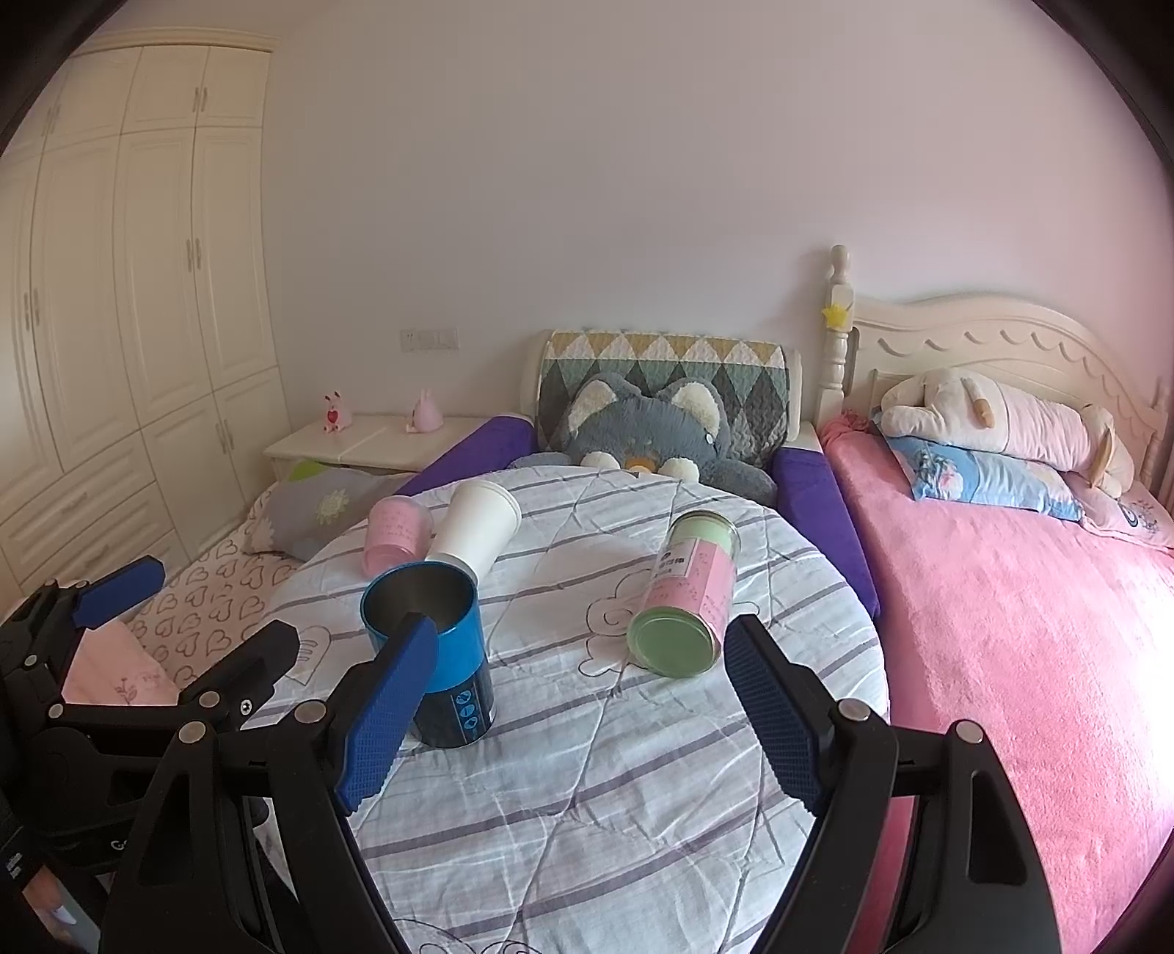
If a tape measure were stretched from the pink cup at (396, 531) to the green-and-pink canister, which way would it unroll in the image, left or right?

right

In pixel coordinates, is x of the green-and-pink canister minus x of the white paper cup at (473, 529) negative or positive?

positive

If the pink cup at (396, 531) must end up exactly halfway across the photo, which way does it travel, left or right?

right

